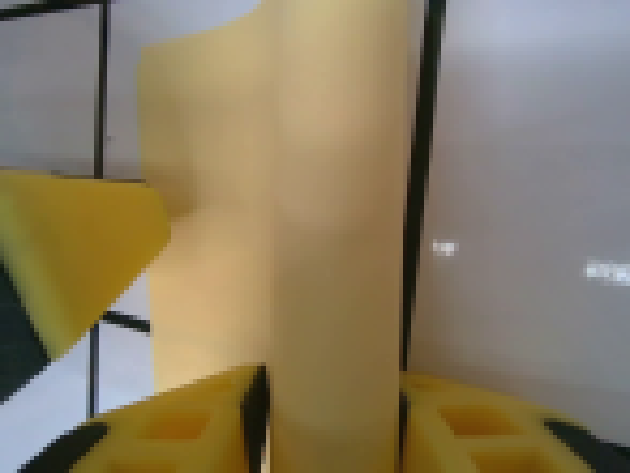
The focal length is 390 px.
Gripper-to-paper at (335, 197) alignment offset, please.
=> Depth aside, aligning with the paper at (335, 197) needs a move of 0.001 metres right and 0.050 metres up.
